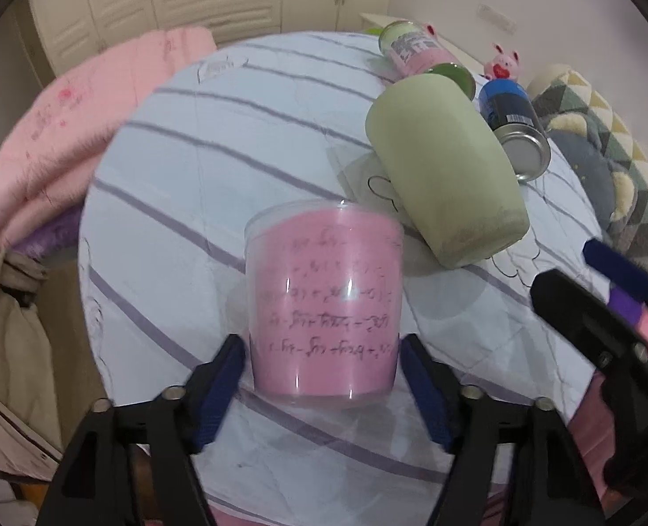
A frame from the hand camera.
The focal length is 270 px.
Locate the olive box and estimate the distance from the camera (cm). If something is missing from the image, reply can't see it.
can't see it
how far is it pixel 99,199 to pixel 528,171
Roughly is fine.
36 centimeters
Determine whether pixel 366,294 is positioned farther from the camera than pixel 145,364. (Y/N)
N
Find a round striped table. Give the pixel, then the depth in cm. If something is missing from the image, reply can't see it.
186,154, 18 centimeters
